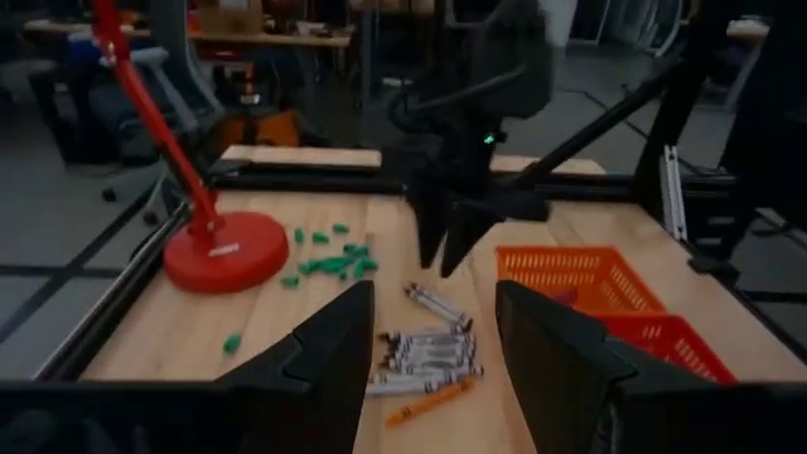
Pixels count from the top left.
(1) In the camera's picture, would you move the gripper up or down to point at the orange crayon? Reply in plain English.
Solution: In my own camera frame, to point at the orange crayon I have to go down.
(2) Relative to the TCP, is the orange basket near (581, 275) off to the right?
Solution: Yep
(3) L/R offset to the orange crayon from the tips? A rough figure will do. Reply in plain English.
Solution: For the fingers to line up with the orange crayon, the hand should shift 3cm to the right.
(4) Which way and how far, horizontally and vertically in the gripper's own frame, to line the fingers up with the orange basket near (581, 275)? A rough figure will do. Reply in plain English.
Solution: To line the gripper up with the orange basket near (581, 275) in its own frame, it should move 20cm to the right and 17cm down.
